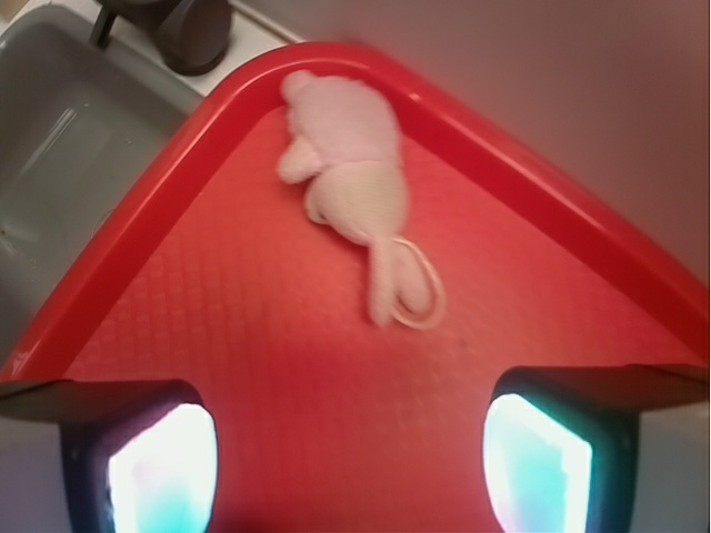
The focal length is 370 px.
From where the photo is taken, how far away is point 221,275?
18.8 cm

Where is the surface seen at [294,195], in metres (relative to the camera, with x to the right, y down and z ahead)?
(-0.023, -0.040, 0.196)

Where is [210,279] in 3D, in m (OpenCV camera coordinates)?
(-0.065, 0.004, 0.188)

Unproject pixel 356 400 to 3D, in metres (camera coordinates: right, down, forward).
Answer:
(0.009, 0.063, 0.180)

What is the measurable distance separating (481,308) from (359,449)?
0.305ft

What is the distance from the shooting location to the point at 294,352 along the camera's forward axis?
0.602 ft

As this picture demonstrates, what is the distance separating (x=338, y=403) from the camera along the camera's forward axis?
18.0cm

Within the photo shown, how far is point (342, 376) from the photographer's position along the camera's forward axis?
182 millimetres

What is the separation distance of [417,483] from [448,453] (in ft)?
0.069

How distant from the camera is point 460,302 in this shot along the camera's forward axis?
0.186 metres

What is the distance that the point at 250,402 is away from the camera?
0.179 metres

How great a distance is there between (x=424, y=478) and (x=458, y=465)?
1.7 centimetres

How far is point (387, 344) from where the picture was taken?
7.25 inches

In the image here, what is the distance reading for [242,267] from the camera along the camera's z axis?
18.9 cm

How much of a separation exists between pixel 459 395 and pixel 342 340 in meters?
0.064

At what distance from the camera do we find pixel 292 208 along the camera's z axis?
0.638ft

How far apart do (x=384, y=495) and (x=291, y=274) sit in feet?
0.386

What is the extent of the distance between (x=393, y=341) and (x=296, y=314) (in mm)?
51
